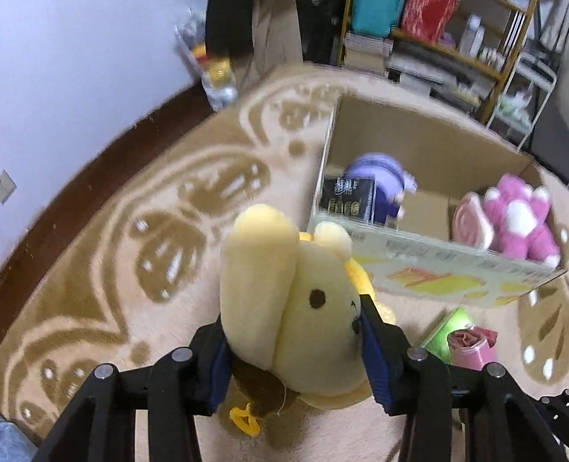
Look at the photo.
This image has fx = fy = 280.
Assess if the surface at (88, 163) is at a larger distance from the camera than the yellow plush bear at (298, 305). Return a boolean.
true

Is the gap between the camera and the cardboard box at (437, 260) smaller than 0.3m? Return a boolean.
true

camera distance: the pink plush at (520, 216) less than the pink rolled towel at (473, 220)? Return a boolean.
true

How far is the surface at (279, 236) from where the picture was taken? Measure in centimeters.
around 9.0cm

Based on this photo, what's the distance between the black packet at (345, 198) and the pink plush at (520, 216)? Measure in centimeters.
around 17.7cm

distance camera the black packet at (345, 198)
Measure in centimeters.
around 21.6cm

